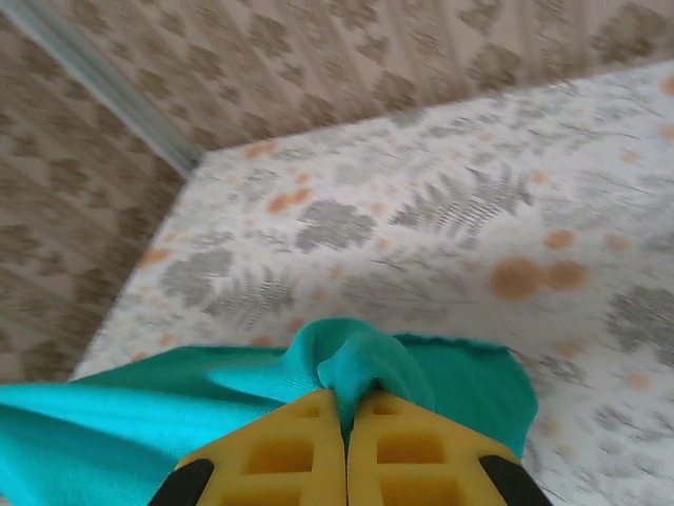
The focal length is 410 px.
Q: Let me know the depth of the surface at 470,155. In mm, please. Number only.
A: 489
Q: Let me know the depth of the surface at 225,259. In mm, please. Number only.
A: 609
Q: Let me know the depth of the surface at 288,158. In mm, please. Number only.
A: 682
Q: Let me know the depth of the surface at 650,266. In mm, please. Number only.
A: 328
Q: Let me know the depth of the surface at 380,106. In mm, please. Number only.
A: 631
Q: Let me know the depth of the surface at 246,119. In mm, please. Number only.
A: 748
